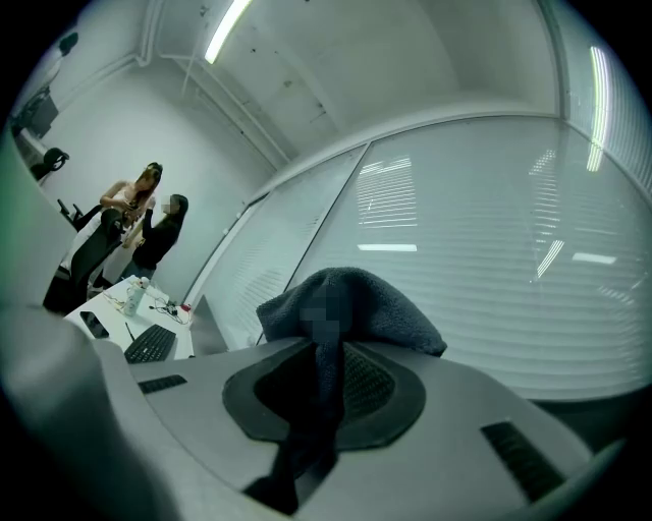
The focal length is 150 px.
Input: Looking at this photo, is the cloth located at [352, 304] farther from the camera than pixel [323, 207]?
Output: No.
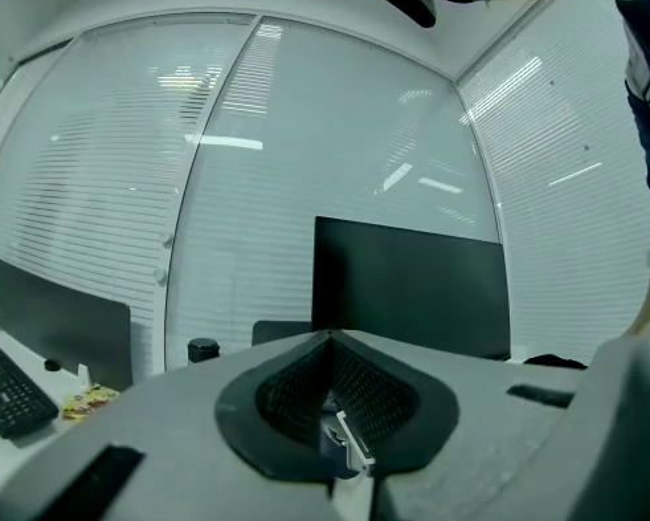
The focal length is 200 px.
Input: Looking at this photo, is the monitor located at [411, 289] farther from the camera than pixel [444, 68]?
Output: No.
